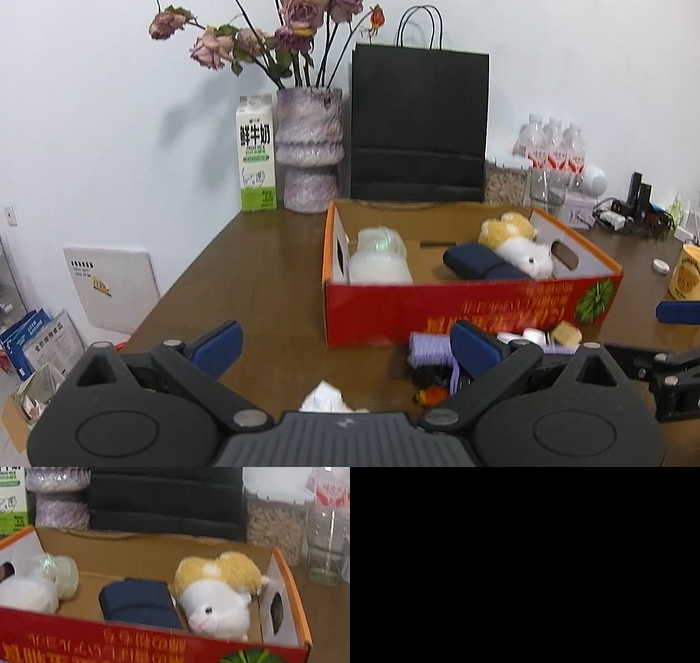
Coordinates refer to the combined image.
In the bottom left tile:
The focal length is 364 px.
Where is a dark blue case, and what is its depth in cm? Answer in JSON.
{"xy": [140, 605], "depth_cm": 33.3}
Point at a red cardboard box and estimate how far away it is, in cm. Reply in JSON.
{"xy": [120, 649], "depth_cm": 26.4}
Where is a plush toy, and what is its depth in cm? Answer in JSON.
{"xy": [215, 598], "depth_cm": 35.0}
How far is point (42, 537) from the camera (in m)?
0.50
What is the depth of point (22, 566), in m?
0.46
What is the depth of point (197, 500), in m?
0.56
